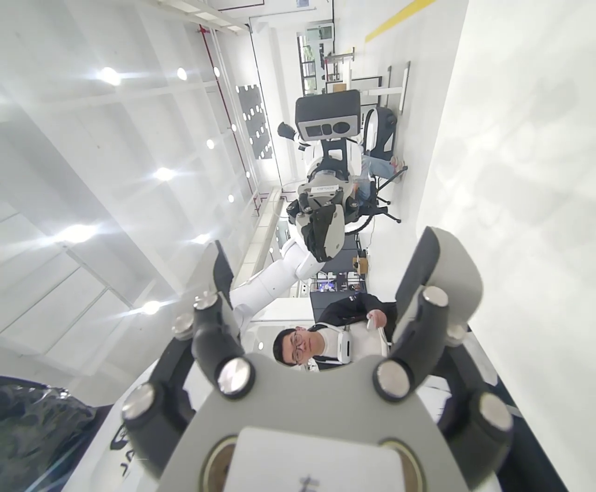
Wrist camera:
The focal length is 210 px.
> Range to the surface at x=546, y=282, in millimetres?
Roughly 243 mm
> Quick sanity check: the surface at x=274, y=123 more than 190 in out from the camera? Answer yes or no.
Yes
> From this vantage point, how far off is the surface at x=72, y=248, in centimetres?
Roughly 291.3 cm
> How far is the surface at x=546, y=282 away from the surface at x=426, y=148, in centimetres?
Roughly 196.4 cm
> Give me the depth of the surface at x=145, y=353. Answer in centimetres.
Roughly 371.4 cm
